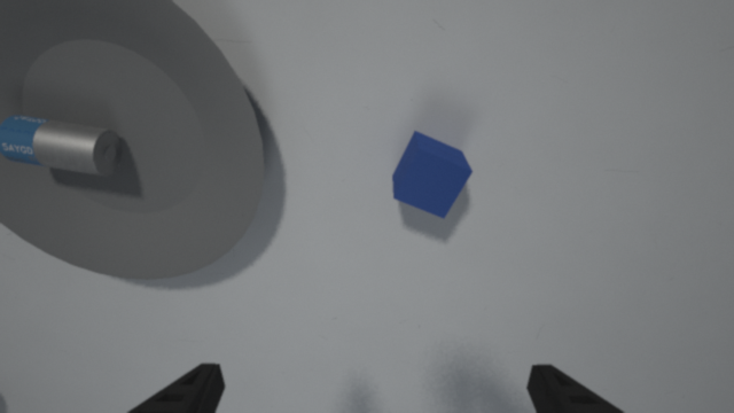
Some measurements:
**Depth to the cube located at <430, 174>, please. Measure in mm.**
204

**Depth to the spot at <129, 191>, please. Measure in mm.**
245

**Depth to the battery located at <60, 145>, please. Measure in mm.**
206

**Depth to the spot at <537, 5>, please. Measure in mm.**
192

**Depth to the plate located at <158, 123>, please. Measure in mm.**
224

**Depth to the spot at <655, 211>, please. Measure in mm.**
243

